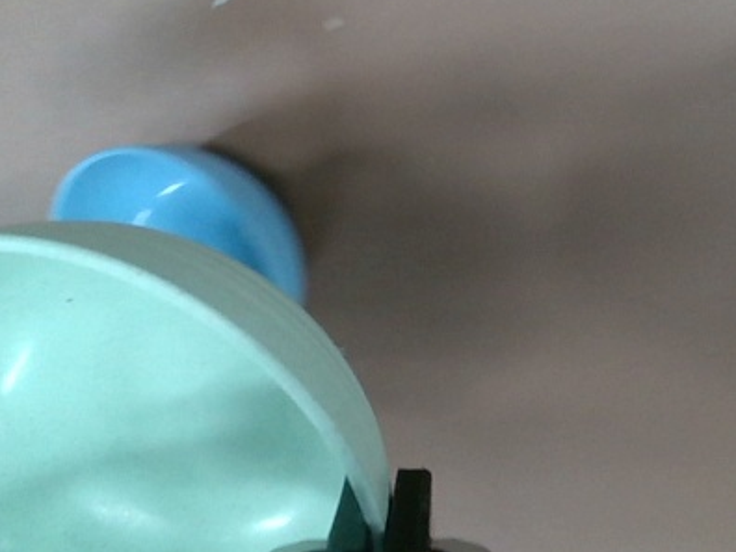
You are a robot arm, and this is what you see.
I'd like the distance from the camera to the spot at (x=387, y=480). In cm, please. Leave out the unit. 14.9
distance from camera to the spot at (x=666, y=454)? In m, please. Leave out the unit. 0.328
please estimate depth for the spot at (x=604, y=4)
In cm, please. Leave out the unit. 26.3
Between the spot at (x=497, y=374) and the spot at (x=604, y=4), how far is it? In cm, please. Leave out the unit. 17.8
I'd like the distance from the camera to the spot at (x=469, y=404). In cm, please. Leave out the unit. 36.6
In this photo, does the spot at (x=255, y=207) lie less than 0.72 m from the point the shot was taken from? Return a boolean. true
